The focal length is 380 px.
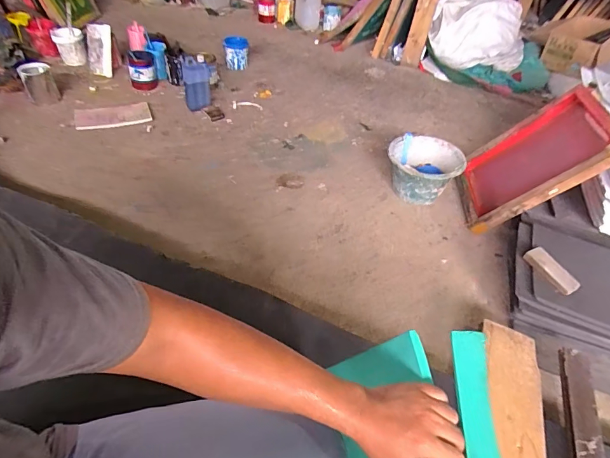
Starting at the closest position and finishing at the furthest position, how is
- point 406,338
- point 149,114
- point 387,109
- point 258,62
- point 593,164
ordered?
1. point 406,338
2. point 593,164
3. point 149,114
4. point 387,109
5. point 258,62

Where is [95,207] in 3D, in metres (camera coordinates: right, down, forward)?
(-0.615, -0.064, 1.118)

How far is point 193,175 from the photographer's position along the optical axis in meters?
1.286

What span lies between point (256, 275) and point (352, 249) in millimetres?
295

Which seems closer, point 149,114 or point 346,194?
point 346,194

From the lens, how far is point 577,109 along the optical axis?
1.125 meters

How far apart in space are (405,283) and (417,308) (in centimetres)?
8.1

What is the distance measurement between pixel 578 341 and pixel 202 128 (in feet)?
4.445

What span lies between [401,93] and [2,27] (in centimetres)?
175.2

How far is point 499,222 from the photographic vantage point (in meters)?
1.138

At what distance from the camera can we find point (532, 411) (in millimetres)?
741

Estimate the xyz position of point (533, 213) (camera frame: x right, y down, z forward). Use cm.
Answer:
(68.3, -4.6, 112.3)

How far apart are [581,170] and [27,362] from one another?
1193 millimetres

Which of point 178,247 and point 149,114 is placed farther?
point 149,114

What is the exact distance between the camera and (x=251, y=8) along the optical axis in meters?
2.222

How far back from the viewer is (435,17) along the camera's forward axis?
175.4cm

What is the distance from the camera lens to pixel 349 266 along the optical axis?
1077mm

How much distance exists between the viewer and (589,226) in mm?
1076

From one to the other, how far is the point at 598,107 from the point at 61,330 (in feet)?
4.432

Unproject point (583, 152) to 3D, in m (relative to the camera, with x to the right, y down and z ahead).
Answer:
(0.820, -0.225, 1.105)

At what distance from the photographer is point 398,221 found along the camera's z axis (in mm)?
1227

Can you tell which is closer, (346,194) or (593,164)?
(593,164)

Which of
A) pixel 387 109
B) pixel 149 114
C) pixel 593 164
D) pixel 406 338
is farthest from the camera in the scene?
pixel 387 109
